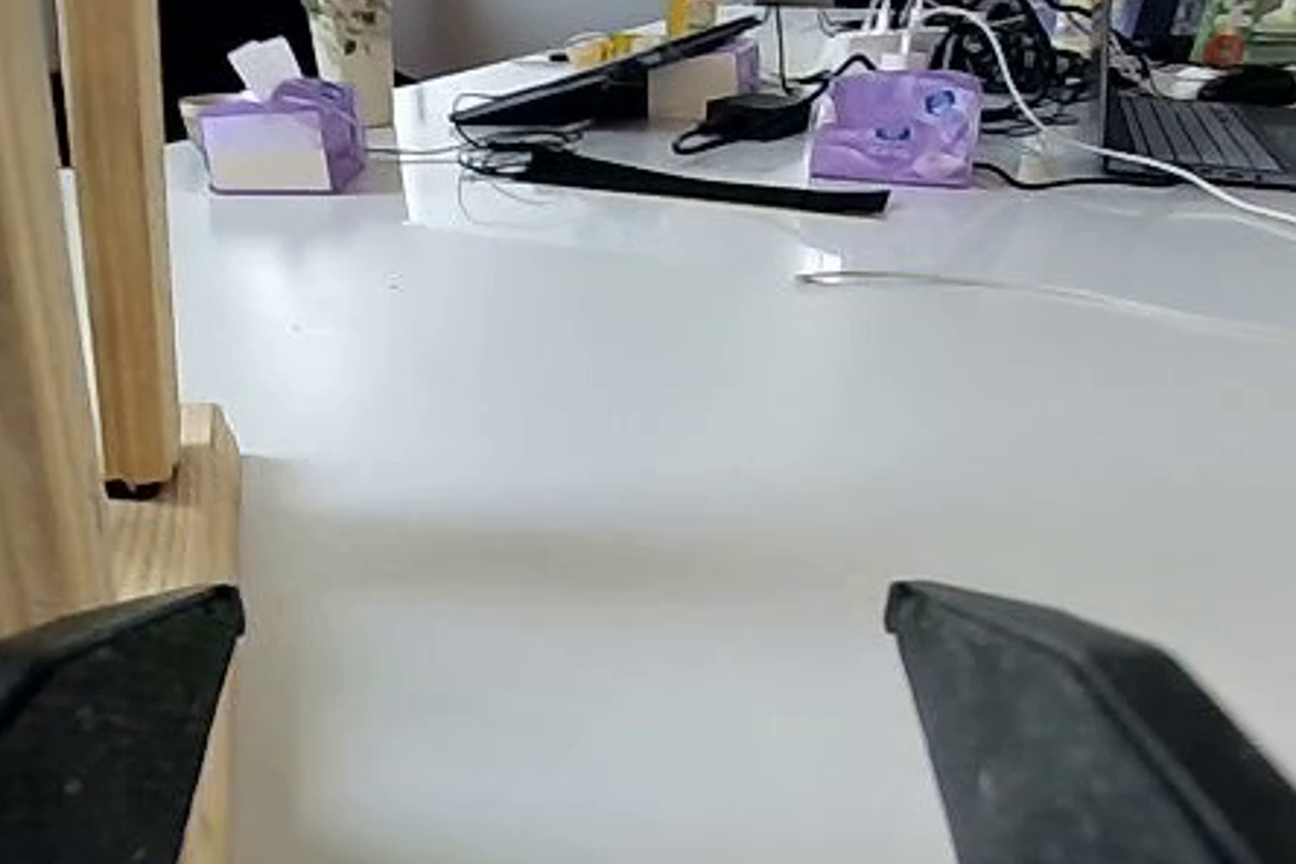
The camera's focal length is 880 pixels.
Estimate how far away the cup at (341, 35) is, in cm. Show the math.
True size ≈ 7.2 cm
Endpoints: (310, 35), (389, 35)
Apparent size = 389 - 310 = 79 px
Depth = focal length × true size / apparent size = 880 × 7.2 / 79 = 80.2 cm
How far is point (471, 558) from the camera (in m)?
0.29
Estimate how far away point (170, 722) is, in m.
0.09
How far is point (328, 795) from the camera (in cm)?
21.2
